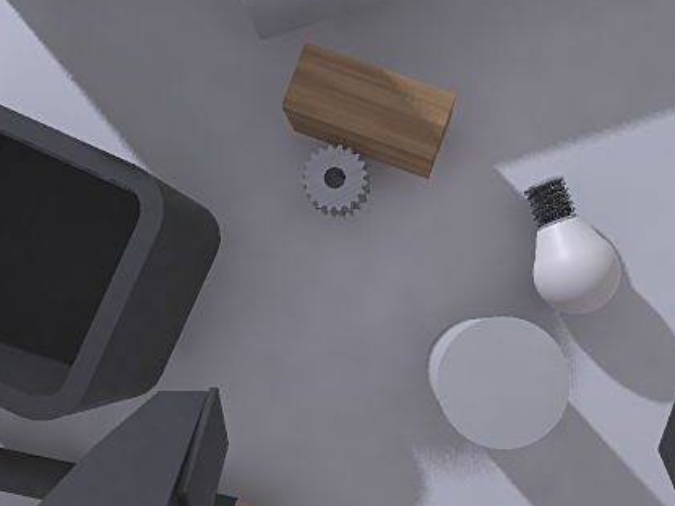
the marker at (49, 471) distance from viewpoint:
21.9 cm
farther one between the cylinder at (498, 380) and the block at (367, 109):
the block
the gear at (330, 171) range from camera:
22.3 cm
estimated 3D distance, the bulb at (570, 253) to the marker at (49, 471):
17.9 cm
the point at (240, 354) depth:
23.0 cm
